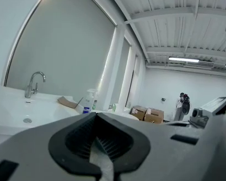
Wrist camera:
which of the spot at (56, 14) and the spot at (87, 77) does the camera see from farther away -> Probably the spot at (87, 77).
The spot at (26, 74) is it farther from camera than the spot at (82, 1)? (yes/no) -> No
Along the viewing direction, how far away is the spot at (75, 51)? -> Roughly 1034 mm.
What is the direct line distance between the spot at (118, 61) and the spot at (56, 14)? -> 1556 mm
